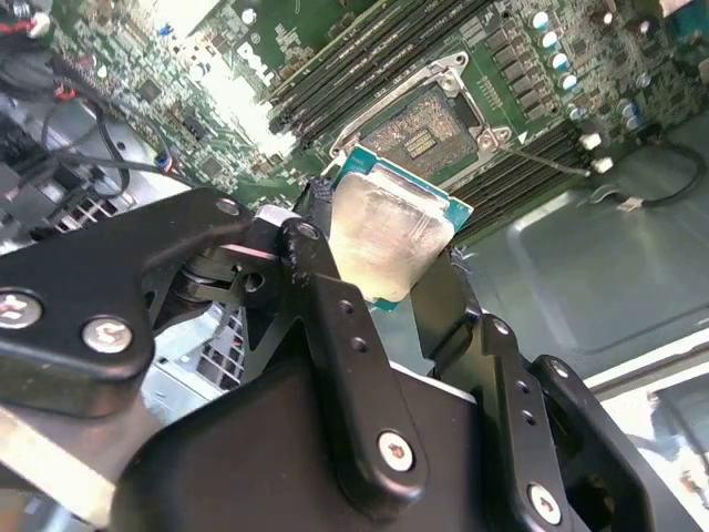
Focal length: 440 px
[request] how far the cpu at 388,237 from the spot at 308,366
Tell me briefly.
[reply] 76mm
[request] Of the spot at 376,160 and the spot at 176,249, which has the smaller depth? Answer in a sentence.
[reply] I'd say the spot at 176,249.
[request] what is distance between the spot at 129,64 and the spot at 696,263
Tell me briefly.
[reply] ~331mm
[request] distance camera the cpu at 388,237
Tell me briefly.
[reply] 146mm from the camera.
[request] I want to know how far the spot at 546,68 is from the spot at 176,249. Tell me briefly.
[reply] About 256mm.
[request] Which object, the spot at 696,263 or the spot at 443,202, has more distance to the camera? Answer in a sentence.
[reply] My answer is the spot at 696,263.
